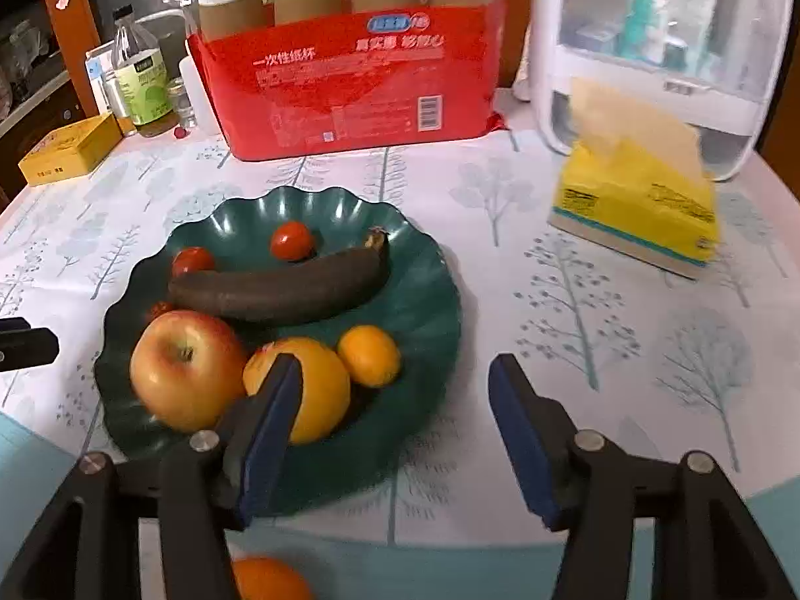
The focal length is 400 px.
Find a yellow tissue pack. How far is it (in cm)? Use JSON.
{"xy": [632, 191], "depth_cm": 24.6}
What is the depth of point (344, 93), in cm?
33.9
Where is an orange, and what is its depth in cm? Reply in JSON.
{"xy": [263, 586], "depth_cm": 11.9}
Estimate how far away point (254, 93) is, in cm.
32.7
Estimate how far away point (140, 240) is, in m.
0.326
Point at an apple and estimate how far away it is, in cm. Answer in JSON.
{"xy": [186, 363], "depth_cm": 17.5}
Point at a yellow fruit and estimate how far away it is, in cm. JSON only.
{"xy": [369, 351], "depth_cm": 20.2}
